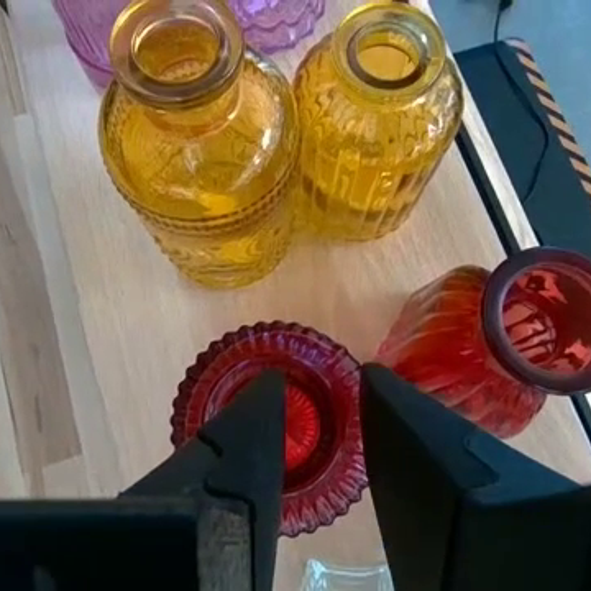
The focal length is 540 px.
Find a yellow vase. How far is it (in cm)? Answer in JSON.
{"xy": [197, 109], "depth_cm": 13.4}
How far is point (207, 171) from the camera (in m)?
0.155
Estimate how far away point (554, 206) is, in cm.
126.2
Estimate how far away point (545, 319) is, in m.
0.137
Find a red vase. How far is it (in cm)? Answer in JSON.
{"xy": [511, 335], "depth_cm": 13.4}
